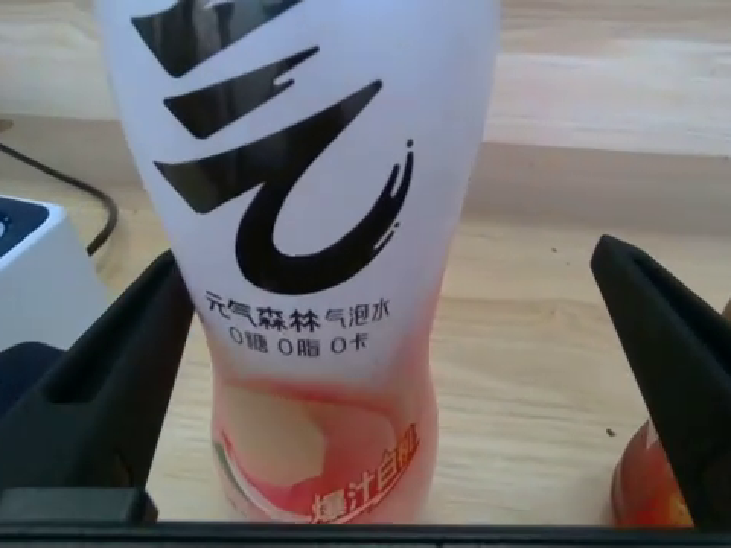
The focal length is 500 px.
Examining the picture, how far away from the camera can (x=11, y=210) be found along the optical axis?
0.188m

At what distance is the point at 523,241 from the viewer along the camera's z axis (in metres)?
0.294

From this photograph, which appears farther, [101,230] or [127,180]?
[127,180]

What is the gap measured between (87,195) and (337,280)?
0.337m

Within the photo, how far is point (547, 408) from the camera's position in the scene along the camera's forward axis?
0.195 meters

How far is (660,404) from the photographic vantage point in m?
0.094

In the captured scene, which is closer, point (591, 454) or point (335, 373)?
point (335, 373)

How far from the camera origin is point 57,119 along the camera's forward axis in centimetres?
47.0

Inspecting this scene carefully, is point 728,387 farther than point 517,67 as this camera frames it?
No

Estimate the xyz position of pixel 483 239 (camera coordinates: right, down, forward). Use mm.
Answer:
(70, -20, 293)

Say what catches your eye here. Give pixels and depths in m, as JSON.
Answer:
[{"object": "bottle", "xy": [316, 229], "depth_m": 0.065}]

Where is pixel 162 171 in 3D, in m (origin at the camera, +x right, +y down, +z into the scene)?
(-0.026, -0.013, 0.064)

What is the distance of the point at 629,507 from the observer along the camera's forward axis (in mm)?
148

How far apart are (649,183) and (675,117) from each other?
7.4 cm

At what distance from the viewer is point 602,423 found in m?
0.188

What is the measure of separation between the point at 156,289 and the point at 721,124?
1.463 ft

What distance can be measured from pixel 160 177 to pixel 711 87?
1.436 feet

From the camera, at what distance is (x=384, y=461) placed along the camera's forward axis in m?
0.108
